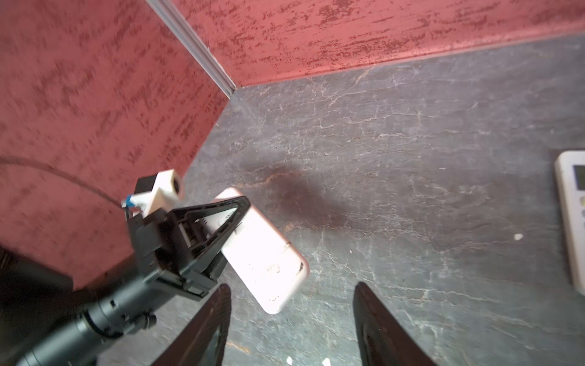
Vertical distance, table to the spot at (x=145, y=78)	18.6 cm
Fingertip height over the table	19.9 cm
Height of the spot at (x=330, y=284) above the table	0.0 cm
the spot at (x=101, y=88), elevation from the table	23.6 cm
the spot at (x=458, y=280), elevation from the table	0.0 cm
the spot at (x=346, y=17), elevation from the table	8.7 cm
